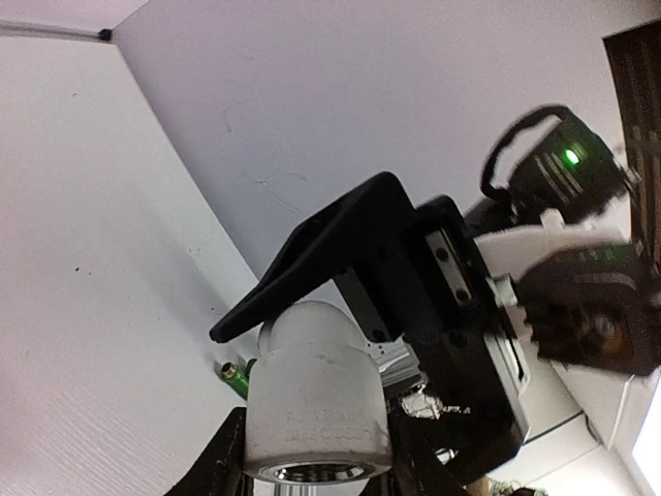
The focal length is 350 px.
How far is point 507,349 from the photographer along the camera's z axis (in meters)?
0.138

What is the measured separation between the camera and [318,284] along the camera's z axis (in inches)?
4.41

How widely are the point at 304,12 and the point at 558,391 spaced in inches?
228.58

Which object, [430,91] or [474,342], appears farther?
[430,91]

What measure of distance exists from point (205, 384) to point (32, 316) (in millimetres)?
241

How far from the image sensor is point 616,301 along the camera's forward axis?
0.075 m

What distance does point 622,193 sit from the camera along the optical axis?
12.9 centimetres

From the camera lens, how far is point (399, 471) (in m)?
0.072

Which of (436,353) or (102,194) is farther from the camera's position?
(102,194)

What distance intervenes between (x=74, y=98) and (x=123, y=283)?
271mm

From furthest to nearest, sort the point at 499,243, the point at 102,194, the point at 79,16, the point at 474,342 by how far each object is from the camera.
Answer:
the point at 79,16, the point at 102,194, the point at 499,243, the point at 474,342

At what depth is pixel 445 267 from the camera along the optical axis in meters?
0.141

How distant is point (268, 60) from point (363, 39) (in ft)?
0.587

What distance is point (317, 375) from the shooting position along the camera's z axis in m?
0.078

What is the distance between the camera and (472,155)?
2.167 feet

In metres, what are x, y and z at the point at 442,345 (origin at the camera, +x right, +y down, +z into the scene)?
(0.053, 0.046, 0.144)

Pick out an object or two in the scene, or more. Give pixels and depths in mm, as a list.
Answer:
- white fitting (315, 398): 73 mm

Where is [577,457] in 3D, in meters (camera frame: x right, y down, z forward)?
(3.407, 2.867, 3.196)
